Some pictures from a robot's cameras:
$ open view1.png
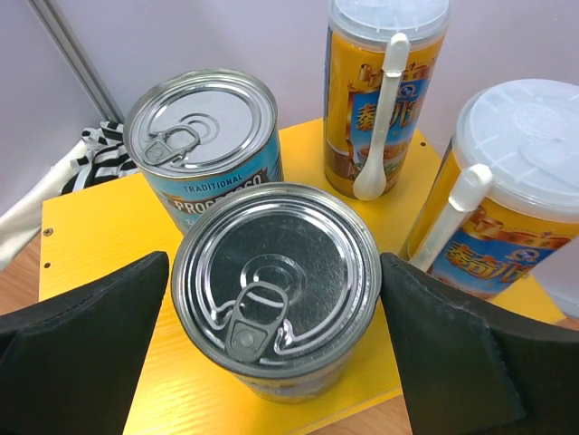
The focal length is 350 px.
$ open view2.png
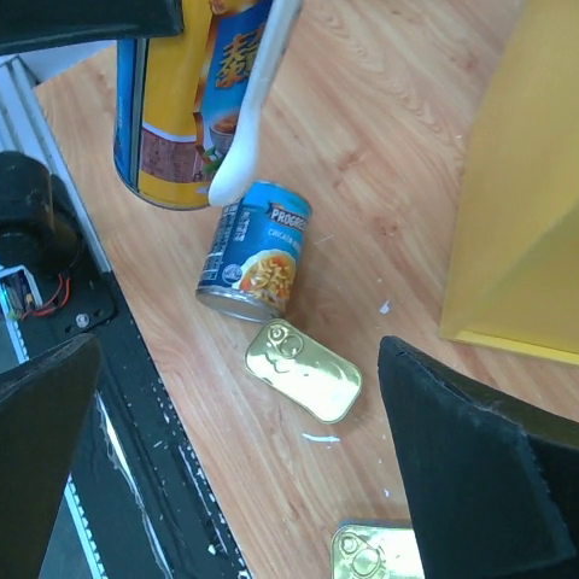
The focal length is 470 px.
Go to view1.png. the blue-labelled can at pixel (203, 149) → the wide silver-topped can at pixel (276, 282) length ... 8.5 centimetres
